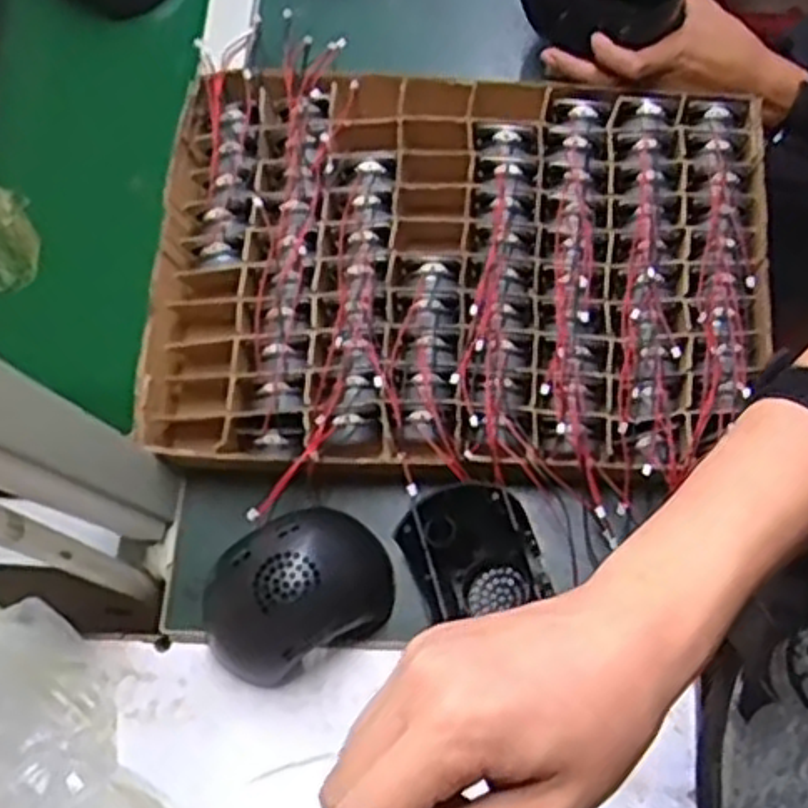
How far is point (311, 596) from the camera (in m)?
0.617
